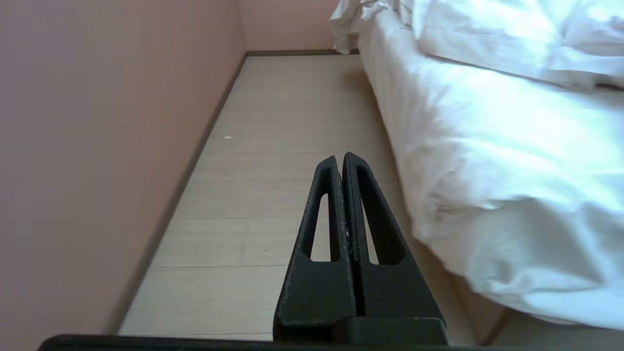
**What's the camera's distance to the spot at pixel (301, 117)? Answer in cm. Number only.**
165.6

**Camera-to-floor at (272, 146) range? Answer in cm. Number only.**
144.1

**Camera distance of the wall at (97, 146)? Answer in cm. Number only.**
73.7

